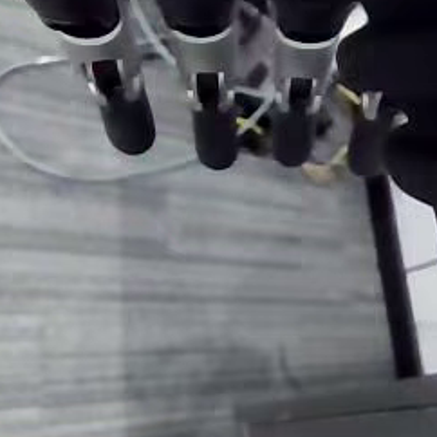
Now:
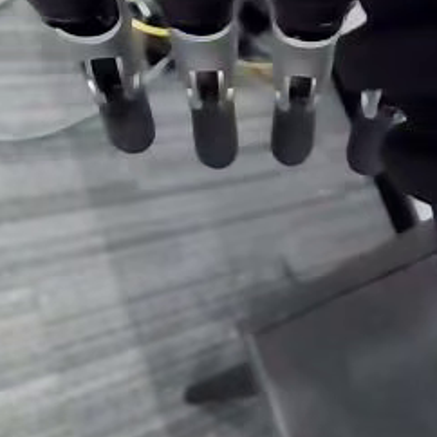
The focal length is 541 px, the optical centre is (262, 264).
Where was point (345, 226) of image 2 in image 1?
[347, 334]
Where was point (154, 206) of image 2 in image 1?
[176, 270]
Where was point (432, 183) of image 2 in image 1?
on the gripper
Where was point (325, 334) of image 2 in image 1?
out of view
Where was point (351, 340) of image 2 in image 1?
out of view
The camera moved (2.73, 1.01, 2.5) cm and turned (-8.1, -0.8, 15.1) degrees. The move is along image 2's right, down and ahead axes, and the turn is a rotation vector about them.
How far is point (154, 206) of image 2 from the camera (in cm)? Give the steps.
In image 1: (176, 270)
Lens distortion: small
With the camera's turn undone = (176, 270) rotated by (8.1, 0.8, -15.1) degrees = (178, 215)
Shift in x = 178 - 154 = 24 px
Pixels from centre = 178 - 262 = -84 px
Depth = (focal length * move right - pixels from centre * move ahead) / shift = (541 * 2.73 - (-84) * 2.5) / 24 = (1476.93 - (-210)) / 24 = 1686.93 / 24 = 70.3 cm
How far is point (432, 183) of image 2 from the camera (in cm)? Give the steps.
In image 1: it moves with the camera, so can't triangulate
Estimated depth: about 5.8 cm
